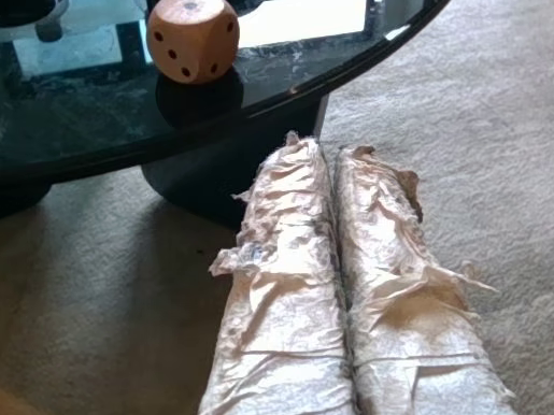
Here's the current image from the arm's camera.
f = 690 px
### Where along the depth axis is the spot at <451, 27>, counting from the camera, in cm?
Roughly 136.8 cm

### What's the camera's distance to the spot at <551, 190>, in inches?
Roughly 41.3 in

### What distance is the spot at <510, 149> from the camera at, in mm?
Roughly 1111 mm

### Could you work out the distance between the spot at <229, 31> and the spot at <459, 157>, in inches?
Roughly 27.4 in

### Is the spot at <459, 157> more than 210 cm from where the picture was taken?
No

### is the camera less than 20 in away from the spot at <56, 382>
No

